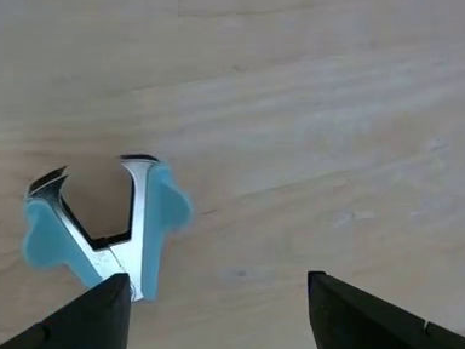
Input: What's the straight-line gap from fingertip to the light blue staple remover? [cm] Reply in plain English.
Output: Distance from the fingertips to the light blue staple remover: 4.7 centimetres.
